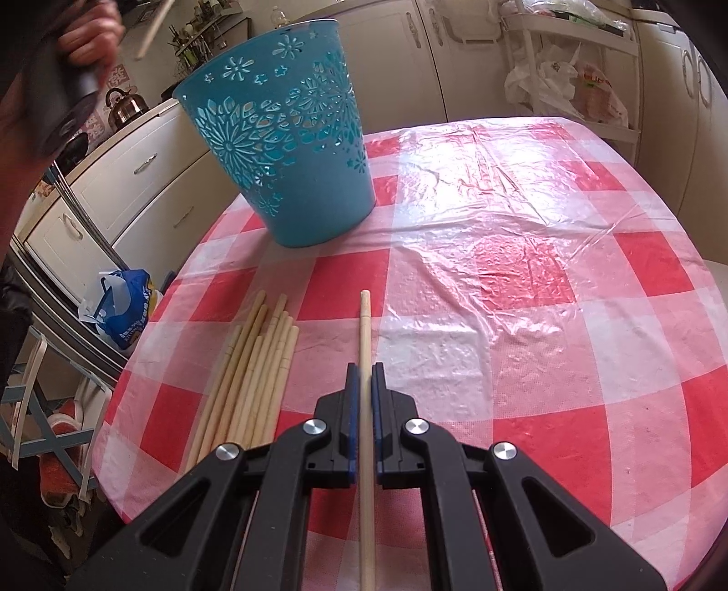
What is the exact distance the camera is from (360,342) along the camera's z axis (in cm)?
14.9

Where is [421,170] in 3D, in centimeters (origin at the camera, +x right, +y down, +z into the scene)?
(5.4, -13.1, 24.8)

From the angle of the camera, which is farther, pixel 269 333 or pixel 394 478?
pixel 269 333

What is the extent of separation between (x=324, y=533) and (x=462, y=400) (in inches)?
3.37

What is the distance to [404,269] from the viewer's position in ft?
0.57

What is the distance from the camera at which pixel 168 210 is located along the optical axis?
989 mm

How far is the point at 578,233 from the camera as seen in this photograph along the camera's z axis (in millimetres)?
147

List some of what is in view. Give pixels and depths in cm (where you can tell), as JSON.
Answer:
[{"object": "blue bag", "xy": [123, 309]}, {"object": "basket", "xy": [282, 146], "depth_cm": 14.9}, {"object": "stool", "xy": [46, 437]}, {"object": "red-checked tablecloth", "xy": [523, 273], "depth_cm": 14.4}]

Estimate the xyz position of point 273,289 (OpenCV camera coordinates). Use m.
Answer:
(-0.068, -0.011, 0.200)

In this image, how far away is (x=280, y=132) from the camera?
141 millimetres

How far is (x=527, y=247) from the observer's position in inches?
6.08

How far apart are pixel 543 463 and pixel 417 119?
1.06 meters

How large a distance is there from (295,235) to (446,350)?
0.478 ft

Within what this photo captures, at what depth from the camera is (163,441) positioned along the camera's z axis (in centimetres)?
13.7

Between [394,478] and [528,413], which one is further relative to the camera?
[528,413]

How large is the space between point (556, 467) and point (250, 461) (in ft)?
0.37

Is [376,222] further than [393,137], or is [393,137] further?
[393,137]

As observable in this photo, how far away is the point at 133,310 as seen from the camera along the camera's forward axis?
52.3cm
